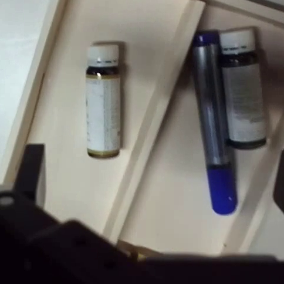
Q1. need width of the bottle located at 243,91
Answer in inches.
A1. About 1.0 inches.

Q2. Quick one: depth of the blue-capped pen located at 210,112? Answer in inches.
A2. About 11.5 inches.

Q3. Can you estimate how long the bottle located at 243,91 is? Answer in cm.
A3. About 8.0 centimeters.

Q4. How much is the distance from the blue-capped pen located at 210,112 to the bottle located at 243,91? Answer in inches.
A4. About 1.0 inches.

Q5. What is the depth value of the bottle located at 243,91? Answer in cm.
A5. About 28.3 centimeters.

